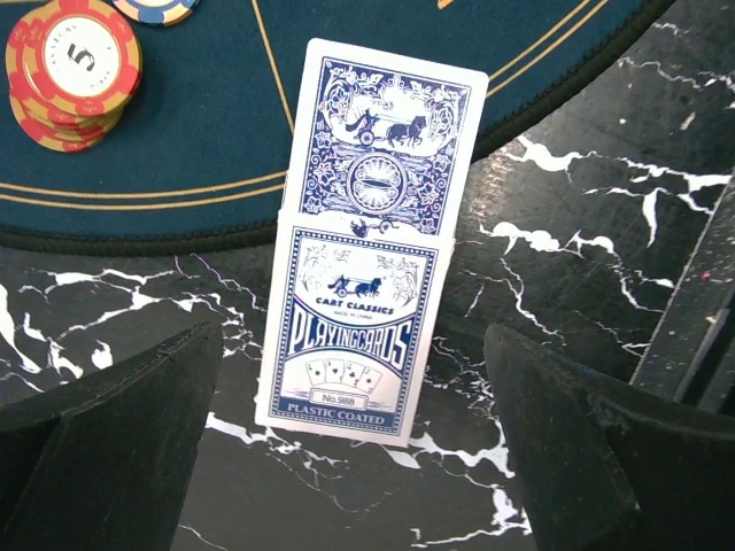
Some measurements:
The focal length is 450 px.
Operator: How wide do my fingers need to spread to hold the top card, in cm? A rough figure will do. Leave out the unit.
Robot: 6
